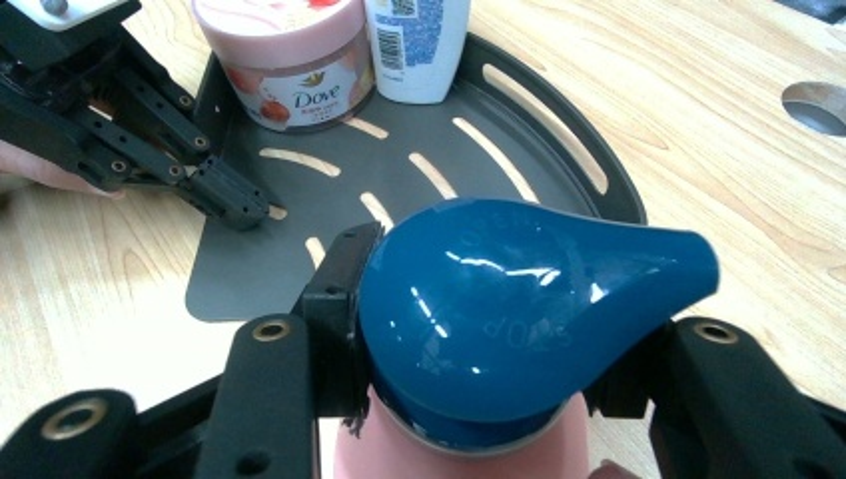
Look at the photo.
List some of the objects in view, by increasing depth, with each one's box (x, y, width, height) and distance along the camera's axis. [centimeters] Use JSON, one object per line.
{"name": "pink Dove jar", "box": [192, 0, 183, 132], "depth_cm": 23.0}
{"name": "white blue bottle", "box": [365, 0, 106, 104], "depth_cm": 24.5}
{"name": "dark gray plastic tray", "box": [186, 36, 460, 285], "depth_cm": 27.1}

